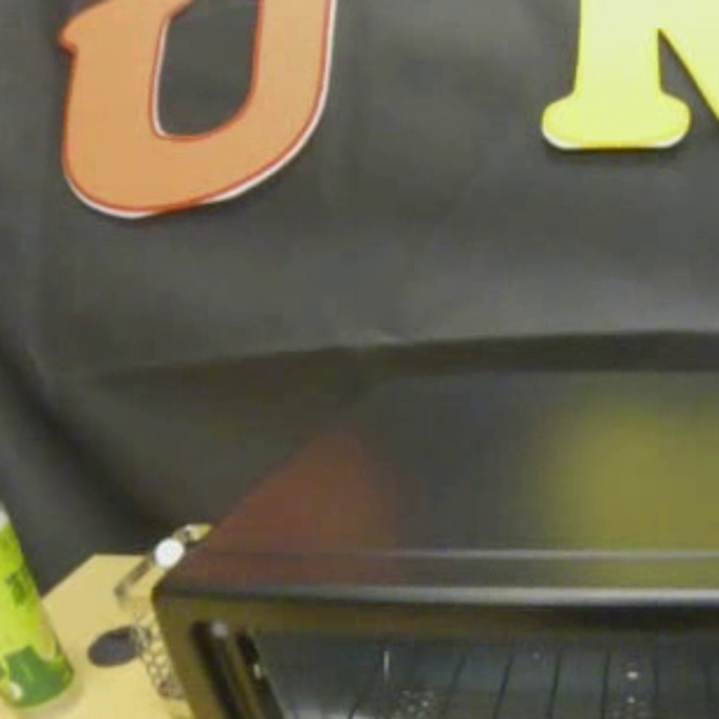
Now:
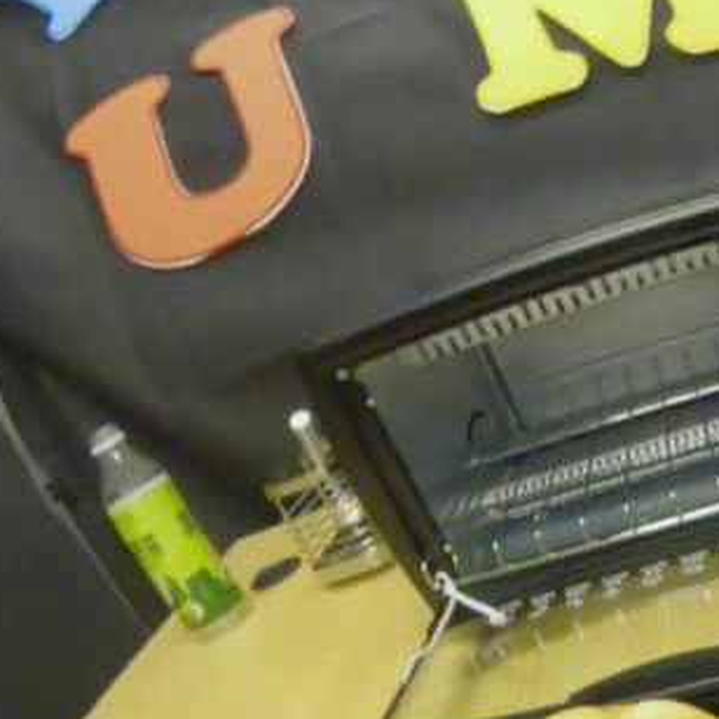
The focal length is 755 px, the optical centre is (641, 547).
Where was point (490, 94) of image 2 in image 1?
[561, 121]
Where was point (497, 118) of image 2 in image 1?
[557, 152]
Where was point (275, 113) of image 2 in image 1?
[297, 62]
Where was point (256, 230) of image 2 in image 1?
[220, 200]
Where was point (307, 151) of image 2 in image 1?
[314, 120]
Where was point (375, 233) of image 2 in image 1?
[351, 252]
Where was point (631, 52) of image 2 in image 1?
out of view
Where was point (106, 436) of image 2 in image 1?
out of view
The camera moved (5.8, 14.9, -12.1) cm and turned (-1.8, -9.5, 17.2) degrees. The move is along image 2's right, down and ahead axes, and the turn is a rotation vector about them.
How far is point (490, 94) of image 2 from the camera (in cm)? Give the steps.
Same point in image 1: (561, 121)
Lens distortion: too large to triangulate
Depth ≈ 60.4 cm
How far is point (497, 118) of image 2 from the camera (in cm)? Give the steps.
Same point in image 1: (557, 152)
Lens distortion: too large to triangulate
Depth ≈ 61.4 cm
